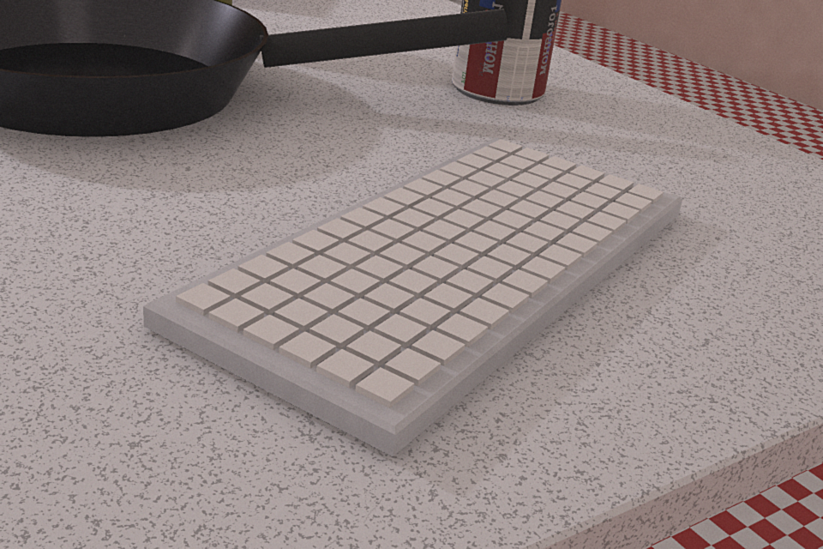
Q1. Which is closest to the camera between the keyboard at <415, 287> and the surface at <138, 53>?
A1. the keyboard at <415, 287>

Q2. Which is closest to the camera between the surface at <507, 337> and the surface at <243, 0>?
A2. the surface at <507, 337>

Q3. Which is closest to the camera between the surface at <349, 247> and the surface at <634, 214>?
A3. the surface at <349, 247>

Q4. Which is closest to the camera between the surface at <205, 87> and the surface at <808, 5>?
A4. the surface at <205, 87>

